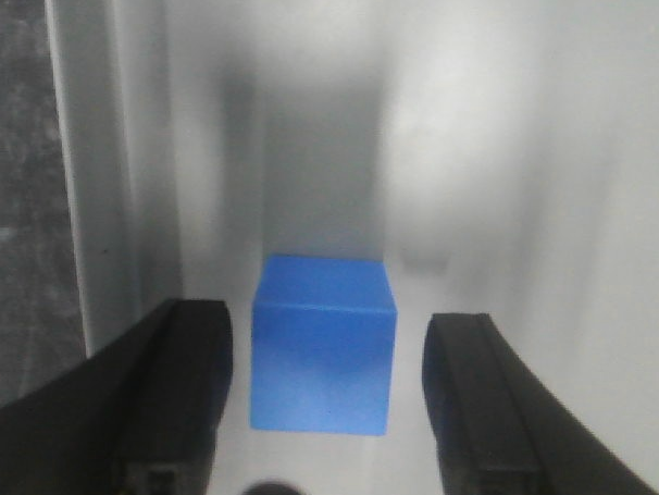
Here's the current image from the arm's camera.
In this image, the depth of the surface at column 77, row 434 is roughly 70 millimetres.
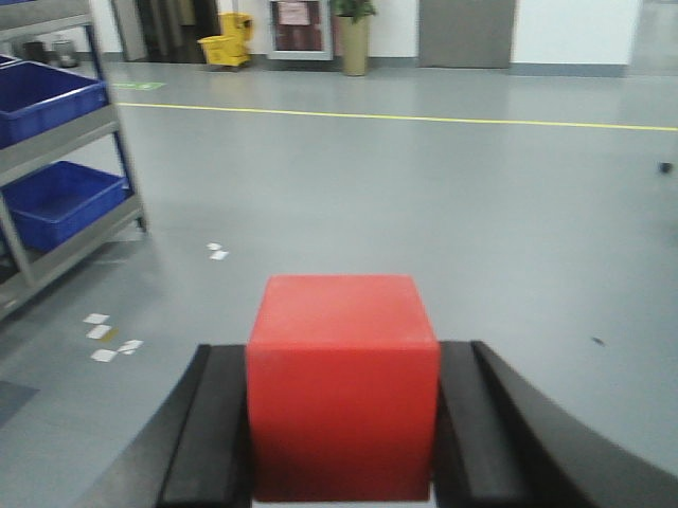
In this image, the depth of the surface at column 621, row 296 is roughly 1722 millimetres.
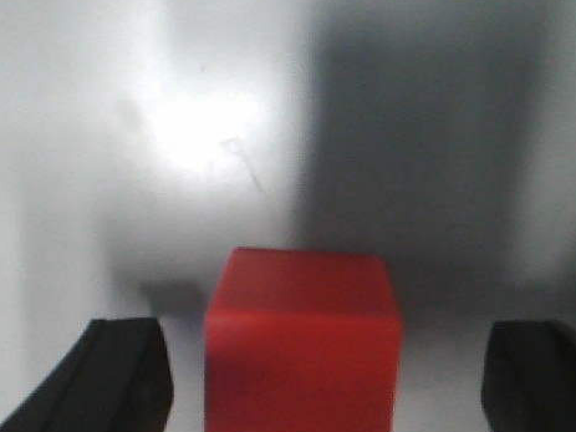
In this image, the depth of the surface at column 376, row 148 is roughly 129 millimetres.
